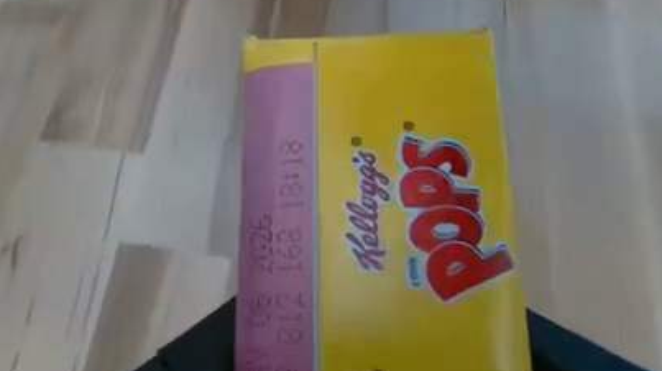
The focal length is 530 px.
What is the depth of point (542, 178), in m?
0.245
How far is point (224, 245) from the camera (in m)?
0.213
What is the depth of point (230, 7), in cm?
26.3
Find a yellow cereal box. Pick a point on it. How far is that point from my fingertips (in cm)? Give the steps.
Where the fingertips would meet: at (373, 307), depth ≈ 10.9 cm
Yellow cereal box: at (383, 358), depth ≈ 7.2 cm
Ahead = object depth − fingertip depth = 7.2 − 10.9 = -3.7 cm
Right of the fingertips ≈ -0.2 cm
Down from the fingertips ≈ 0.1 cm
Straight-line distance = √(ahead² + right² + down²) = √((-3.7)² + (-0.2)² + 0.1²) = 3.7 cm
